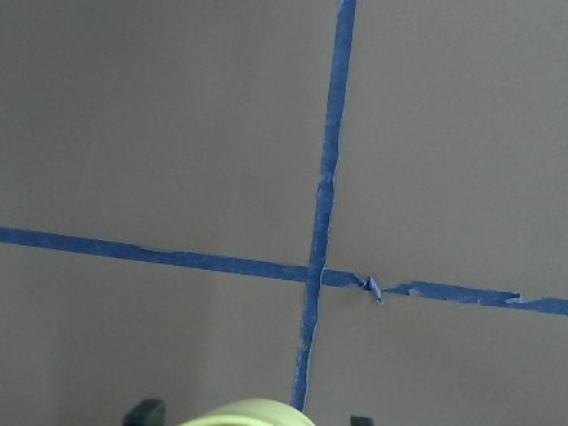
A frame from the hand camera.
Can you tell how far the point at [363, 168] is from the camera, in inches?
14.0 in.

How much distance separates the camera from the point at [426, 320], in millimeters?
367 mm.

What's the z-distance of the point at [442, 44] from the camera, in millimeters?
342 mm.

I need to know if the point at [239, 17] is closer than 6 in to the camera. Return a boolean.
False

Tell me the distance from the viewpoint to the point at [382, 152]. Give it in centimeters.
35.3 cm.

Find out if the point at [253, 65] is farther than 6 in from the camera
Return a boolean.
True

